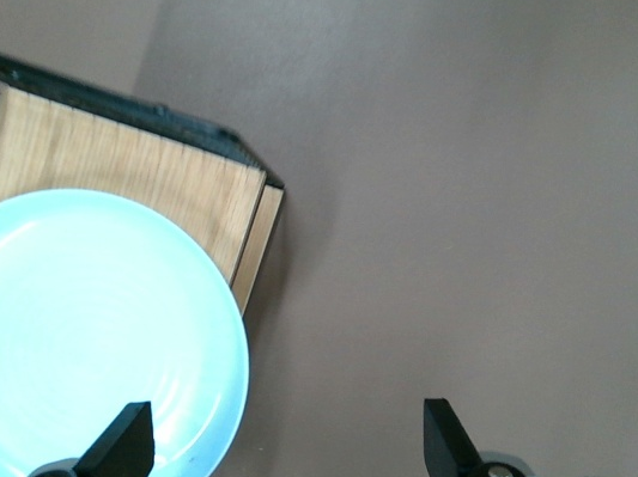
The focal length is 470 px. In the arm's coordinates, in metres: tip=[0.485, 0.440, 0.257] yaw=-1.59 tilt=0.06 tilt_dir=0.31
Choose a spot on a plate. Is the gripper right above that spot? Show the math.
Plate: at (66, 347)
Going straight down, the gripper lands at: (309, 288)
Offset right in the image ≈ -0.129 m
Offset up in the image ≈ -0.003 m
Image right, in the arm's axes = (cos(yaw), sin(yaw)) = (cos(-1.59), sin(-1.59)) = (-0.019, -1.000)
Image up, in the arm's axes = (-sin(yaw), cos(yaw)) = (1.000, -0.019)
Move = offset right × image right + offset up × image up = -0.129 × (-0.019, -1.000) + (-0.003) × (1.000, -0.019) = (-0.001, 0.129) m
New position = tip + move = (0.485, 0.440) + (-0.001, 0.129) = (0.484, 0.569) m
Length of the move = √((-0.001)² + 0.129²) = 0.129 m
Lined up (within 0.02 m)? 0.129 ≥ 0.02, so no
